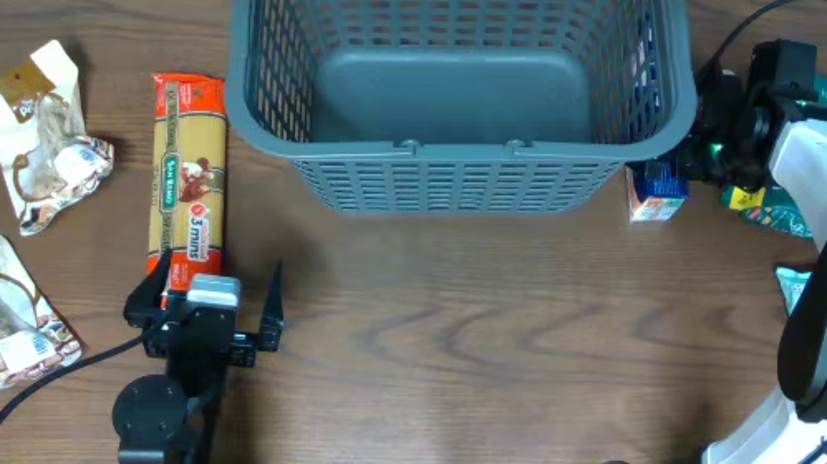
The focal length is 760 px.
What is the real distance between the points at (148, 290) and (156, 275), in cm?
2.1
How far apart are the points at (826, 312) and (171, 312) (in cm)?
53.0
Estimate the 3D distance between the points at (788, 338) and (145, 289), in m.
0.54
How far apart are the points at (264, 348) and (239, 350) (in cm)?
5.5
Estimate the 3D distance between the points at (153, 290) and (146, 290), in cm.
0.6
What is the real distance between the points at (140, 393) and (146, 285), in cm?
13.5
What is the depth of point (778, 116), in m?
0.66
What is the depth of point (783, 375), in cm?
53.0
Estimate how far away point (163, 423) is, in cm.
58.1
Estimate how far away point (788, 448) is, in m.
0.57
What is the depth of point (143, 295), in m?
0.69
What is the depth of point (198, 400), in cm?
66.8
